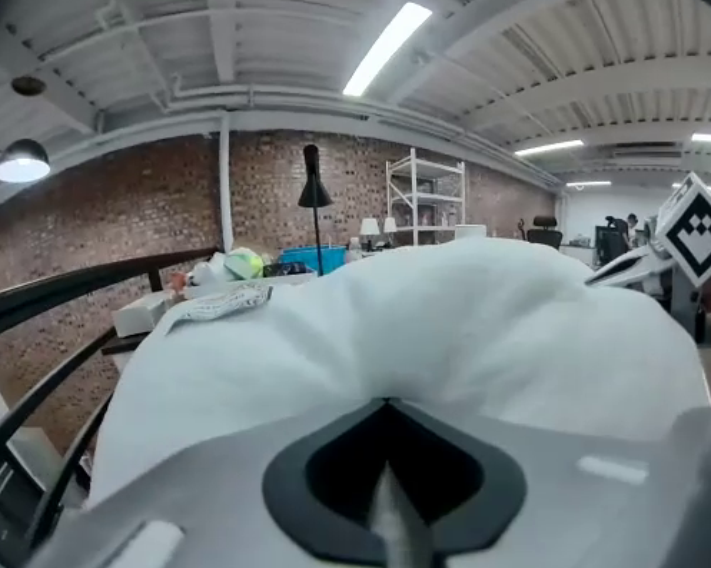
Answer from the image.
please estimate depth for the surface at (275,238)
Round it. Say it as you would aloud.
two hundred sixty-five centimetres

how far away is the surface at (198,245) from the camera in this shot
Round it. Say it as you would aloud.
two hundred thirty-three centimetres

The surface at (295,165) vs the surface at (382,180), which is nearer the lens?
the surface at (295,165)

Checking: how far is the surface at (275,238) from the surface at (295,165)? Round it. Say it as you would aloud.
ninety-seven centimetres

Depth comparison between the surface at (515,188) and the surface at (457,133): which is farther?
the surface at (515,188)

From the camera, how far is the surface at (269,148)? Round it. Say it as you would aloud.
two hundred forty-two centimetres

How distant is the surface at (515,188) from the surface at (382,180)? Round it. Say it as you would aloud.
three hundred fifty-four centimetres

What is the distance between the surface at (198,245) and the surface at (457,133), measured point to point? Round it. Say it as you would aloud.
four hundred centimetres

